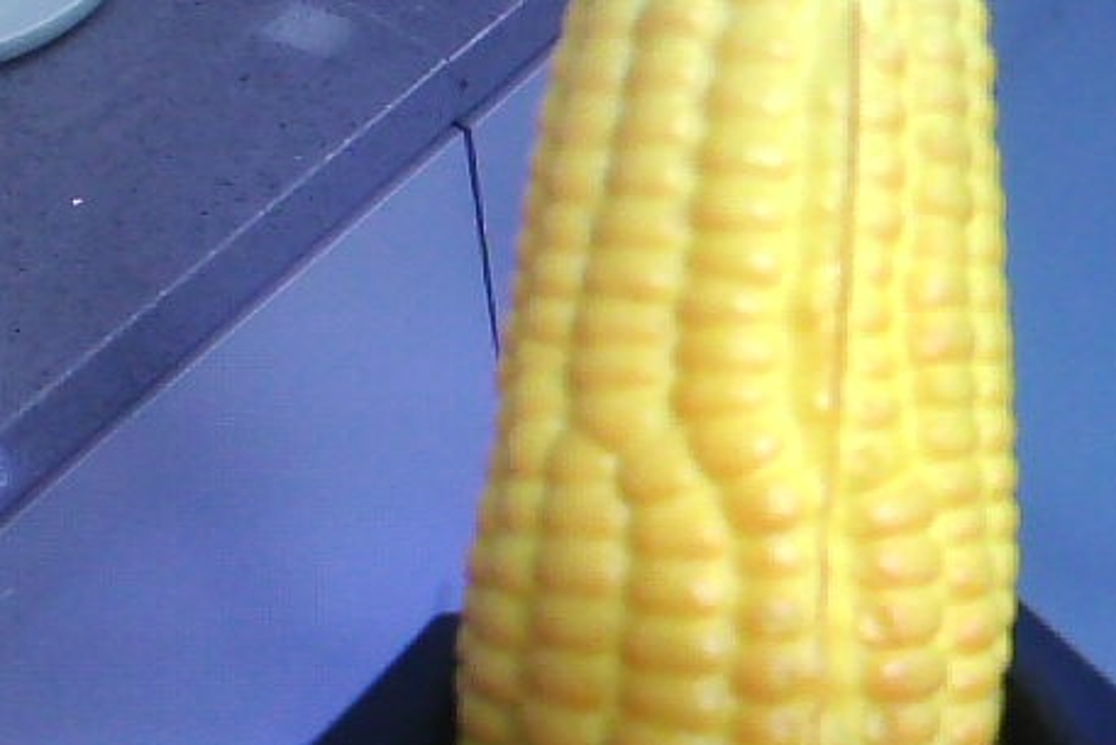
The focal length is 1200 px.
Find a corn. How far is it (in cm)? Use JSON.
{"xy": [738, 602], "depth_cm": 8.5}
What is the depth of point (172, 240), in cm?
53.5
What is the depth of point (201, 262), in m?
0.53
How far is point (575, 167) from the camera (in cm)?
9.1
